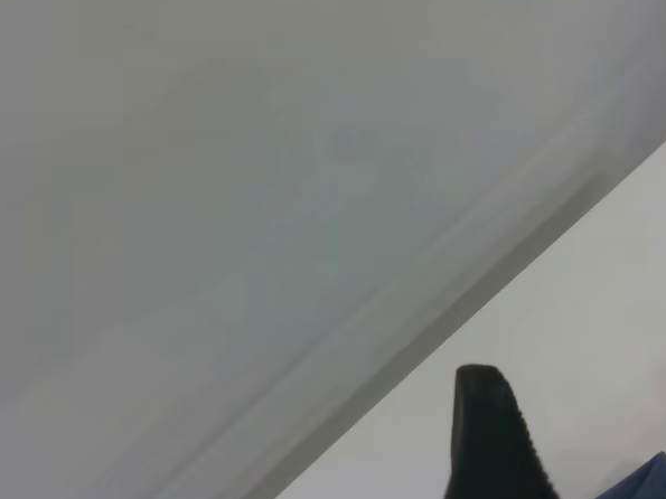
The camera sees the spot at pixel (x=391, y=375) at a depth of 27.3 inches.
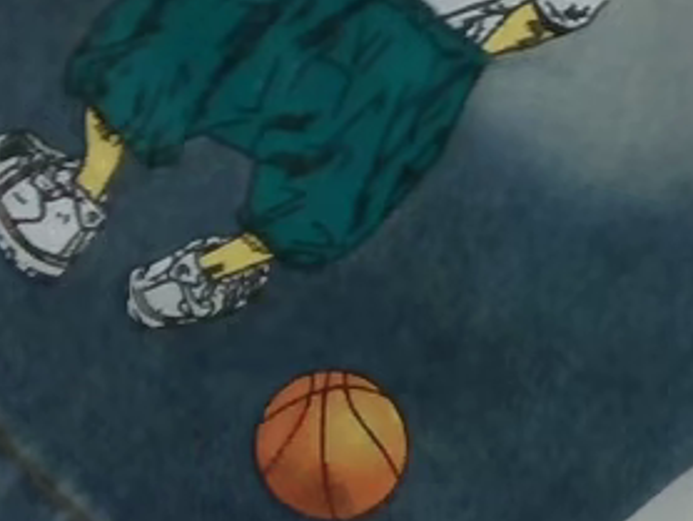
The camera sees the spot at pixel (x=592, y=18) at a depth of 11.6 inches.
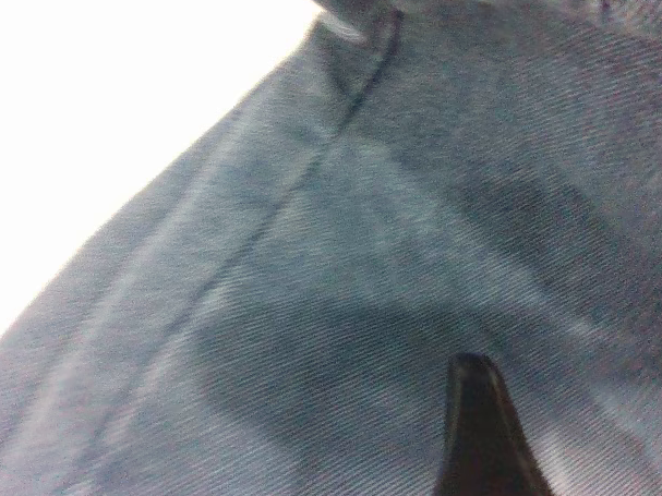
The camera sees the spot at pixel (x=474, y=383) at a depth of 4.4 inches.
